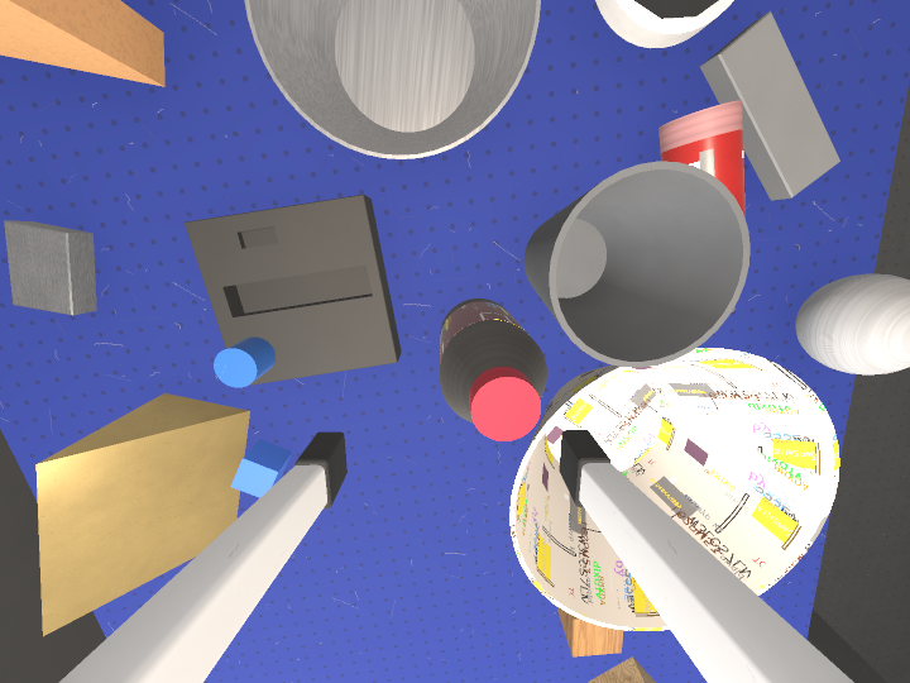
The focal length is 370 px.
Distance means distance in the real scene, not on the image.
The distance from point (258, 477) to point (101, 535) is 0.089 m.
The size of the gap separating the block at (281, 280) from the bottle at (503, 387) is 0.030 m.
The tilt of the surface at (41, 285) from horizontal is 0°.
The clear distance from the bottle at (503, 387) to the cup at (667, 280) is 0.015 m.
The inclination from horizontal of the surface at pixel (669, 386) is 65°.
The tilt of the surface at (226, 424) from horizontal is 55°.
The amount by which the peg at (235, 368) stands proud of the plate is 0.027 m.
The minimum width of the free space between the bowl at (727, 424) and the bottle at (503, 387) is 0.009 m.
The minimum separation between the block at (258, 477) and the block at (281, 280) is 0.055 m.
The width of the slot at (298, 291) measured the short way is 0.020 m.
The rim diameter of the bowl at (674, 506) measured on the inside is 0.182 m.
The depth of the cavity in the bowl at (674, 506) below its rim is 0.094 m.
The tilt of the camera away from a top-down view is 16°.
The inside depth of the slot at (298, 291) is 0.015 m.
